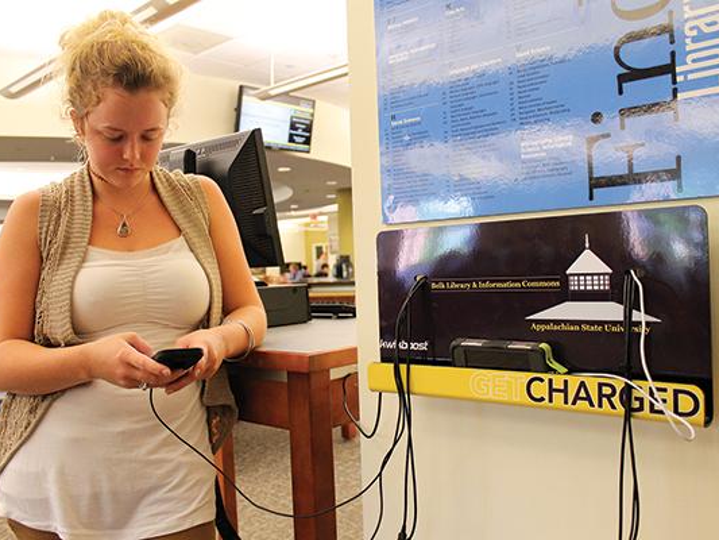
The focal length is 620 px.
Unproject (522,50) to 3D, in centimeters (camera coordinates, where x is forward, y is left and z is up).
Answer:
(85, -22, 30)

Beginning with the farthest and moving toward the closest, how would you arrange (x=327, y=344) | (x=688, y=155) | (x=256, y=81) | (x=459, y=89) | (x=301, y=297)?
(x=256, y=81), (x=301, y=297), (x=327, y=344), (x=459, y=89), (x=688, y=155)

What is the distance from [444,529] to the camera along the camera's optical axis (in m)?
1.01

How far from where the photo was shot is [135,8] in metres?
3.77

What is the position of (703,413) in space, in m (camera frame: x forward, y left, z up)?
(0.71, -0.39, -0.16)

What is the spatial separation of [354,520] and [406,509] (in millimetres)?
1429

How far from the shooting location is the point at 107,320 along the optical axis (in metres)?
1.03

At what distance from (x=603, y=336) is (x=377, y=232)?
401 mm

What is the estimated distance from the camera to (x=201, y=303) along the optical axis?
1.10 m

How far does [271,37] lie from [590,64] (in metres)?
5.04

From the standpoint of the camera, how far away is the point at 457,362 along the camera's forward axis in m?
0.88

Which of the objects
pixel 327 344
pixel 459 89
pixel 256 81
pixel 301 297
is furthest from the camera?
pixel 256 81

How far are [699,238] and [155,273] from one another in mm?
806

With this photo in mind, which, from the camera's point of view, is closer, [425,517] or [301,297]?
[425,517]

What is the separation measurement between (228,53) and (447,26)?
17.4 ft

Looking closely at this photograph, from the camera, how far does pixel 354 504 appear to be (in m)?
2.52

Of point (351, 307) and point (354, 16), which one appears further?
point (351, 307)

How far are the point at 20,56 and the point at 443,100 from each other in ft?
19.9

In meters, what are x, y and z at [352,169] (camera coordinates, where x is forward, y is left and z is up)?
(1.06, 0.01, 0.17)

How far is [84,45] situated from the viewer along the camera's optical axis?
100 centimetres

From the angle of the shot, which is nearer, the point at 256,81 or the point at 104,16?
the point at 104,16

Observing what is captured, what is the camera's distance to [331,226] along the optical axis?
63.0 feet

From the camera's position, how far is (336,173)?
8854mm
